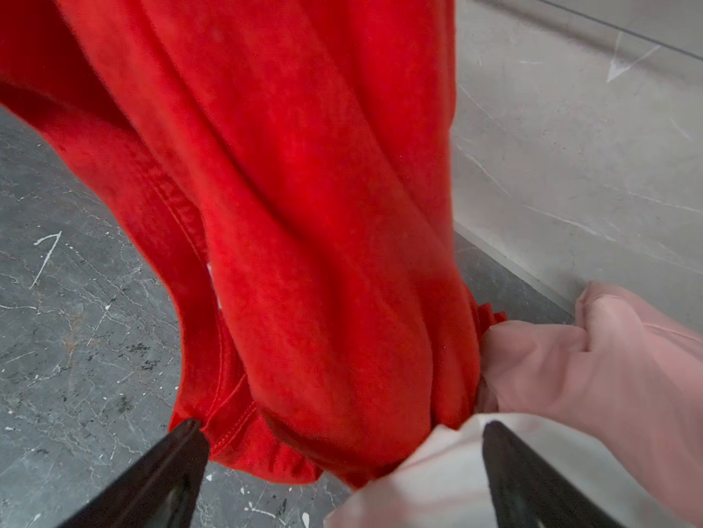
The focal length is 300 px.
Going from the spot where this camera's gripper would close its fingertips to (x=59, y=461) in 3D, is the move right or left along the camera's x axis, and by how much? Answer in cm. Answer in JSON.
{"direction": "left", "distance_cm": 21.1}

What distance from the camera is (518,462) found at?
7.6 cm

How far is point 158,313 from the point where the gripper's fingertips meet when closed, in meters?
0.264

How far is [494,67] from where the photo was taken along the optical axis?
0.323 meters

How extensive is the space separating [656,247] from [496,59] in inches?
9.50

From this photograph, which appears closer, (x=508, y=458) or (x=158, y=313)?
(x=508, y=458)

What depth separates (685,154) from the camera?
0.262 meters

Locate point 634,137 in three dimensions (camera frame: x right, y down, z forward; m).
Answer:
(0.258, -0.109, 0.277)

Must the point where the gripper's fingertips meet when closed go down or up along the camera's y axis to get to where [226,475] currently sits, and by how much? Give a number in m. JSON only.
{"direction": "down", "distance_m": 0.098}

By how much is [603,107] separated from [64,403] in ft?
1.725

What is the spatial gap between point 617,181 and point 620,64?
0.098 m

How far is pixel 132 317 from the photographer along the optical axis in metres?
0.277

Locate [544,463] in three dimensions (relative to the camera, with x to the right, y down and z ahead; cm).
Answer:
(4.7, 4.5, 7.3)

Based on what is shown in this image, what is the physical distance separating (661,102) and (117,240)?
53.6 centimetres

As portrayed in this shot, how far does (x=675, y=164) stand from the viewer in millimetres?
268

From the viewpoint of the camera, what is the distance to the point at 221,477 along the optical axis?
21.9 cm

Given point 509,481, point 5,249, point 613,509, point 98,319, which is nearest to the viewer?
point 509,481

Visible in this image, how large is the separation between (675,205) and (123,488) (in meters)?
0.422

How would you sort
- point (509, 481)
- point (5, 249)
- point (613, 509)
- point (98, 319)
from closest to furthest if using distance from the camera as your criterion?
point (509, 481) → point (613, 509) → point (98, 319) → point (5, 249)

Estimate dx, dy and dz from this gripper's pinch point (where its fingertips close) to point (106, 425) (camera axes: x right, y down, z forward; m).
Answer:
(-0.189, 0.068, 0.132)

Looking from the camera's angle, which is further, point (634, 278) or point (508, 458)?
point (634, 278)

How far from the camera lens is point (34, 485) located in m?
0.200

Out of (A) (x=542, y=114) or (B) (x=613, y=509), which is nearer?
(B) (x=613, y=509)

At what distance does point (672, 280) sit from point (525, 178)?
0.168 metres

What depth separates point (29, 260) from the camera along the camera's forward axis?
29.2 cm

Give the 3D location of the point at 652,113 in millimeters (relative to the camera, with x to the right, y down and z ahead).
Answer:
(260, -122, 263)

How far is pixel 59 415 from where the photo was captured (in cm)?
22.5
